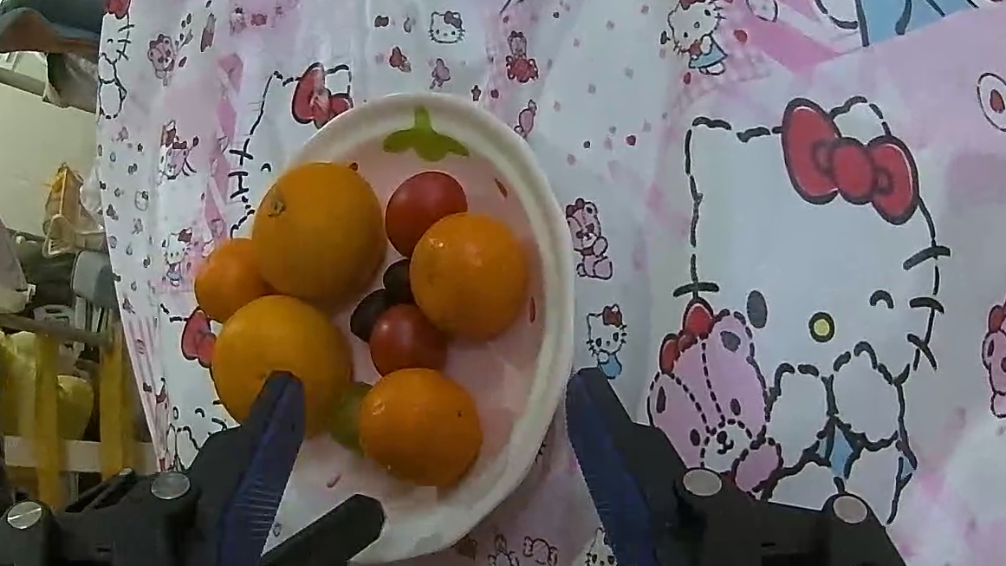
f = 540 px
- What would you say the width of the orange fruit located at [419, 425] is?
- ~4.3cm.
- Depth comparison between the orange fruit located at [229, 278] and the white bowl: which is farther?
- The orange fruit.
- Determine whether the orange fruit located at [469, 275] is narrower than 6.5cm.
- Yes.
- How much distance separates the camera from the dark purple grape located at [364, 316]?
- ~22.8cm.
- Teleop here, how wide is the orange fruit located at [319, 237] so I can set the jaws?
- ~5.9cm.
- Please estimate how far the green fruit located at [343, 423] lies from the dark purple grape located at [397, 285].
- ~6.4cm.
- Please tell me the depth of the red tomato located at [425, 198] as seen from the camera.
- ~20.6cm.
